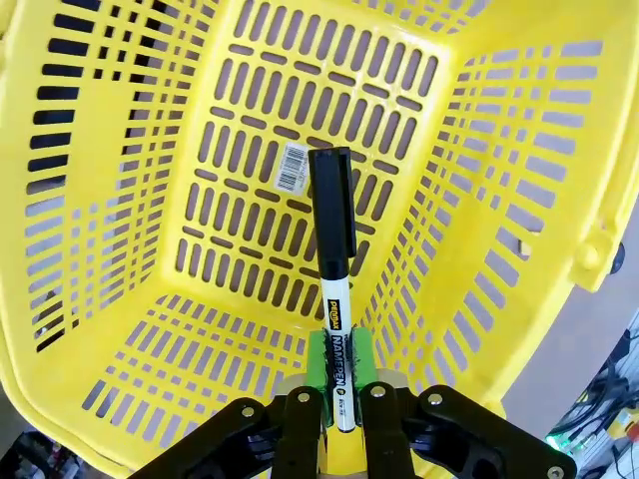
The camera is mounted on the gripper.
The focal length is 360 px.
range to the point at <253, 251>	31.1cm
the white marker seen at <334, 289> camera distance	13.4cm
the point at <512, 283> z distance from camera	13.8cm
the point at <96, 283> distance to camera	22.6cm
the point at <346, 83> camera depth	25.9cm
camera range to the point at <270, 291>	32.2cm
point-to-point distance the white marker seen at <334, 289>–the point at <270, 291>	19.6cm
